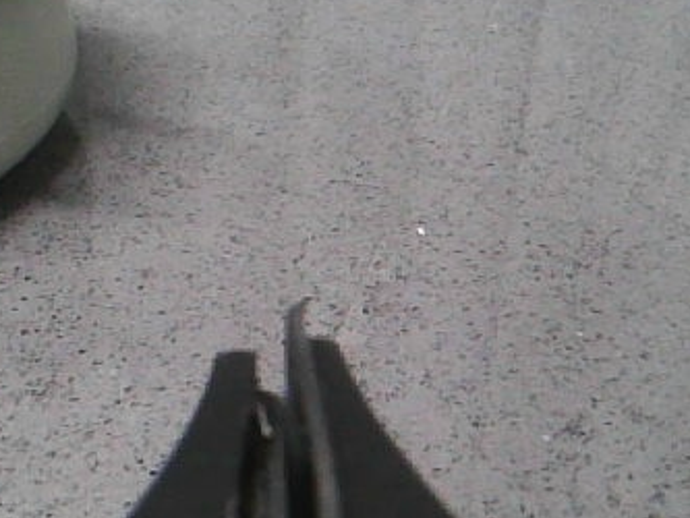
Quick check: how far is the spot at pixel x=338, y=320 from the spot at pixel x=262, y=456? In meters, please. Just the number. 0.289
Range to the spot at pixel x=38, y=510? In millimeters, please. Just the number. 308
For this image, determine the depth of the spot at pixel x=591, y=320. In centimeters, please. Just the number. 39.0
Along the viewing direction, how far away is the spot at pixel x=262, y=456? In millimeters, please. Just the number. 93
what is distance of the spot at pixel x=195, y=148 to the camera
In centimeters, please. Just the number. 46.8
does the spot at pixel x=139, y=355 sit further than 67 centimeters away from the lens no
